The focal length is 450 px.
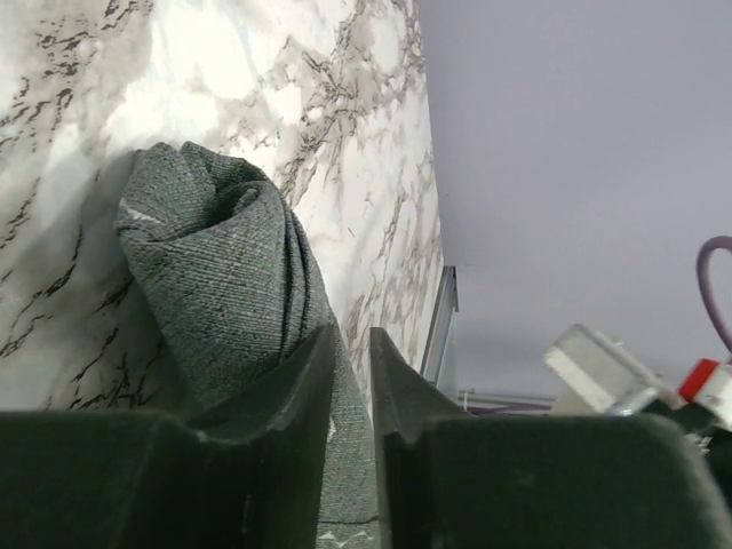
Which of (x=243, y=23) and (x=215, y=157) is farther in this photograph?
(x=243, y=23)

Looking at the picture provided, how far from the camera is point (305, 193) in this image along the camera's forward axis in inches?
8.62

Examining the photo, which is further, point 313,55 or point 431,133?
point 431,133

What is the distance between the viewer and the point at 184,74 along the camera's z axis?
0.137m

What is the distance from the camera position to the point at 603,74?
0.472 metres

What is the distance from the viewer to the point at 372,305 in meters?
0.329

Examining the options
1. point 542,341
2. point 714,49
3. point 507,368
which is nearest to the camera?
point 714,49

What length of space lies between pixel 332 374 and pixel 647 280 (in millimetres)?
619

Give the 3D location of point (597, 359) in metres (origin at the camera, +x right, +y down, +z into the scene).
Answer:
(0.092, 0.032, 0.179)

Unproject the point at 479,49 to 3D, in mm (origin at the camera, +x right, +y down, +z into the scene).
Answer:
(120, -249, 481)

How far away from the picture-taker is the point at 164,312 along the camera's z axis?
0.330ft

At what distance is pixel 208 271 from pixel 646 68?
20.86 inches

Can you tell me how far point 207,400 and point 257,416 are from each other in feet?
0.142

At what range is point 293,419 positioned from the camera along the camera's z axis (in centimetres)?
7.4

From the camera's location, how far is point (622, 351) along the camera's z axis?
0.176 metres

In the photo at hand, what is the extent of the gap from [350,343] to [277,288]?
0.587 feet

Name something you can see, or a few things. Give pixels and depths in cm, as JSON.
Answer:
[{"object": "napkin", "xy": [229, 263], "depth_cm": 10.3}]

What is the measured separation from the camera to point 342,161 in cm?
26.4
